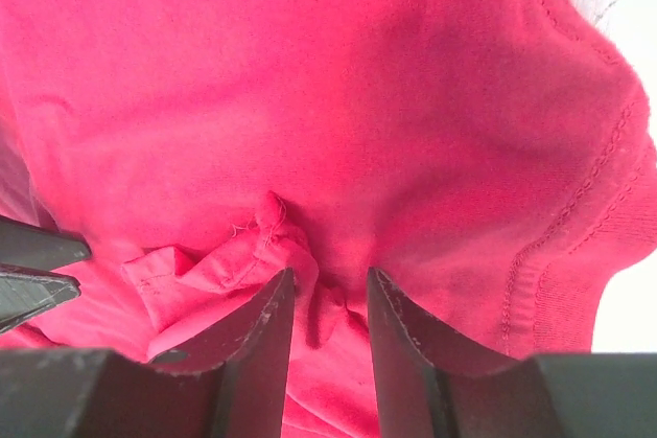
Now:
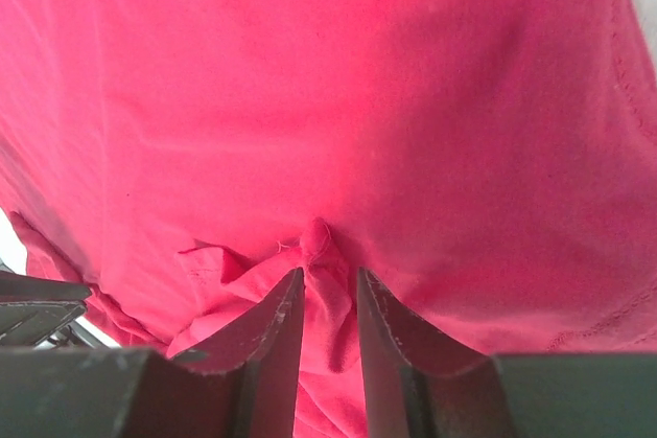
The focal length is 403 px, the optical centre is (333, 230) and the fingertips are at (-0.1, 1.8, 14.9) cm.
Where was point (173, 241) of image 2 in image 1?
[118, 255]
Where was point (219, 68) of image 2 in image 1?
[143, 50]
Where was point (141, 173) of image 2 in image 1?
[72, 184]
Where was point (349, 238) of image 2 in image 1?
[301, 206]
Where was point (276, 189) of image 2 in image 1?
[219, 170]
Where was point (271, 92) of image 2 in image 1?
[200, 66]
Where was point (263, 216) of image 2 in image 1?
[210, 203]
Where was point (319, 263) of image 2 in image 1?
[280, 234]
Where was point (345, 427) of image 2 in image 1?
[328, 415]
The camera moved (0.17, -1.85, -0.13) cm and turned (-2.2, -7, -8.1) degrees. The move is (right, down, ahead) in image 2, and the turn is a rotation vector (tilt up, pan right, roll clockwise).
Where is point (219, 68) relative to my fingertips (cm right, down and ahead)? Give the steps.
Match in image 1: (143, 50)
Lens distortion: small
Without the rotation = (143, 50) rotated by (2.2, 7, 8.1) degrees = (224, 19)
Shift in y = 19 - 68 = -49 px
Pixels from centre = 19 - 230 = -211 px
Depth = (focal length × move down - pixels from centre × move ahead) / shift = (403 × (-1.85) - (-211) × (-0.13)) / (-49) = (-745.55 - 27.43) / (-49) = -772.98 / (-49) = 15.8 cm
Right of the camera = (x - centre x) × depth / focal length = (219 - 333) × 15.8 / 403 = -4.5 cm
Down from the camera = (y - centre y) × depth / focal length = (68 - 230) × 15.8 / 403 = -6.4 cm
Offset = (right, down, depth) - fingertips = (-4.5, -6.4, 15.8) - (-0.1, 1.8, 14.9) = (-4.4, -8.2, 0.9) cm
Would the fingertips close on that exact spot? no
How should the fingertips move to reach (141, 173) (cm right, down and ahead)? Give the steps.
Match in image 1: (72, 184)
Lens distortion: small
Without the rotation = (72, 184) rotated by (2.2, 7, 8.1) degrees = (145, 141)
Shift in y = 141 - 173 = -32 px
Pixels from centre = 141 - 230 = -89 px
Depth = (focal length × move down - pixels from centre × move ahead) / shift = (403 × (-1.85) - (-89) × (-0.13)) / (-32) = (-745.55 - 11.57) / (-32) = -757.12 / (-32) = 23.7 cm
Right of the camera = (x - centre x) × depth / focal length = (141 - 333) × 23.7 / 403 = -11.3 cm
Down from the camera = (y - centre y) × depth / focal length = (173 - 230) × 23.7 / 403 = -3.4 cm
Offset = (right, down, depth) - fingertips = (-11.3, -3.4, 23.7) - (-0.1, 1.8, 14.9) = (-11.2, -5.2, 8.8) cm
Would the fingertips close on that exact spot? no
